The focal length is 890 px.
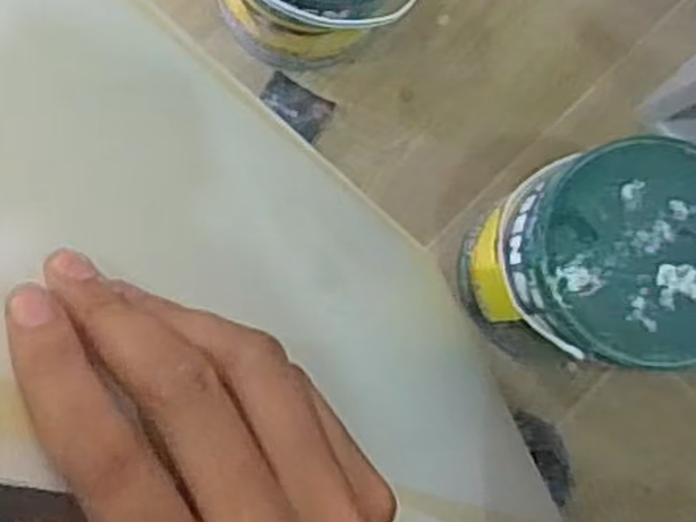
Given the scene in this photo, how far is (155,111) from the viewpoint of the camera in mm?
401

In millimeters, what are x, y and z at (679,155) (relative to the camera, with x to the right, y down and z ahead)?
(236, -79, 703)

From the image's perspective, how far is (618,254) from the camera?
700 millimetres

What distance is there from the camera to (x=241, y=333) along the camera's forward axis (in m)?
0.240

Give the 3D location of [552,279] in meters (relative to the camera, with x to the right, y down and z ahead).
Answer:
(0.145, 0.012, 0.690)

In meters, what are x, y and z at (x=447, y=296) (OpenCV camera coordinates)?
(0.085, 0.031, 0.834)

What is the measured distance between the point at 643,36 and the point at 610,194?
1.026 ft

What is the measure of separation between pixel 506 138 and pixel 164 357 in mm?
746

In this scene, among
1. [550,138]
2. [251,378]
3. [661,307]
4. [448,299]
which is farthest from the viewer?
[550,138]

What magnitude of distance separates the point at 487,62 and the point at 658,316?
33.2 centimetres

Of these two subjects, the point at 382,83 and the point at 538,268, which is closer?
the point at 538,268

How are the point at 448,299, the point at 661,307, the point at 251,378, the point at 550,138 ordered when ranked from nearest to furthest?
the point at 251,378, the point at 661,307, the point at 448,299, the point at 550,138

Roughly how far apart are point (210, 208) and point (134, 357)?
17.9cm

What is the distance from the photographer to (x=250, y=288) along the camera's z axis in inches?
14.70

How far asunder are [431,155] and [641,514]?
0.381m

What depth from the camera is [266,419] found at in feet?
0.754

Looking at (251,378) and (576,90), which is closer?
(251,378)

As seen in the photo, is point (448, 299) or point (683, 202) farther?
point (448, 299)

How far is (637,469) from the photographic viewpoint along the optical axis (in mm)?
896

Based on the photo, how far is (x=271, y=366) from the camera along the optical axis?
234 mm

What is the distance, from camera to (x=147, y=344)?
21.5 cm

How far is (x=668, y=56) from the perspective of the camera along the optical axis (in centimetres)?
94.0

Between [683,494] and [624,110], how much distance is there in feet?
1.190
